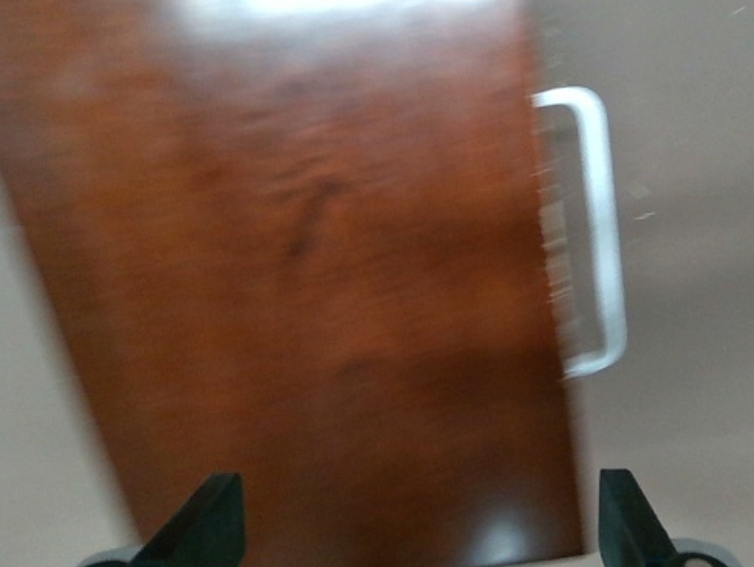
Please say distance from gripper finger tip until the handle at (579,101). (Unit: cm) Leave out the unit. 37.5
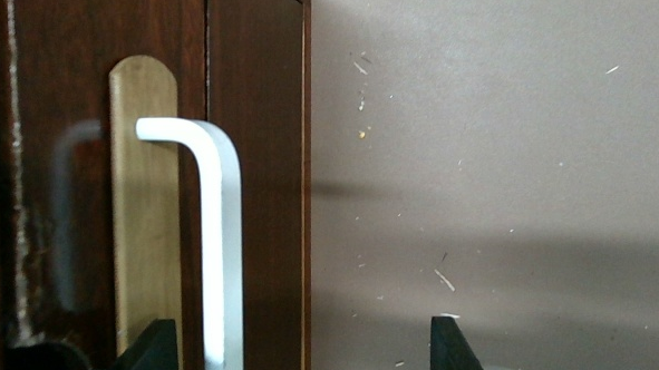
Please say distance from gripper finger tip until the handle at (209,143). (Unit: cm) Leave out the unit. 8.2
